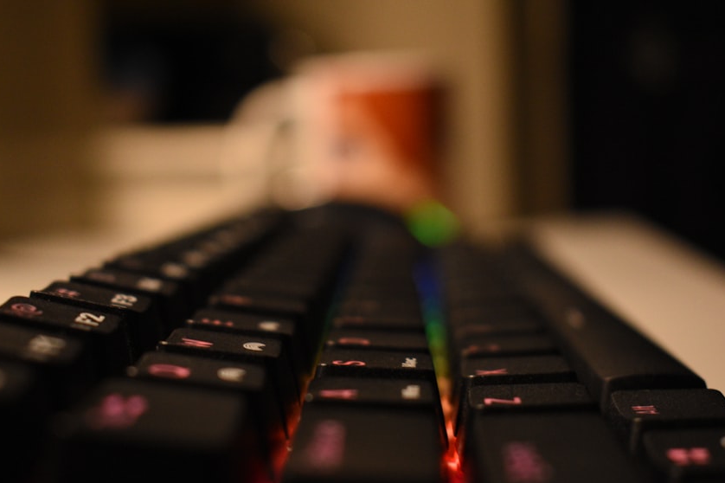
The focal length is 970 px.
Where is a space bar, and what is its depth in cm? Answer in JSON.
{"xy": [597, 335], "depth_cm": 23.4}
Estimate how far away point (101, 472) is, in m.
0.163
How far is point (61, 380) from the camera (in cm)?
17.5
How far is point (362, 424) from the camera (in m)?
0.175
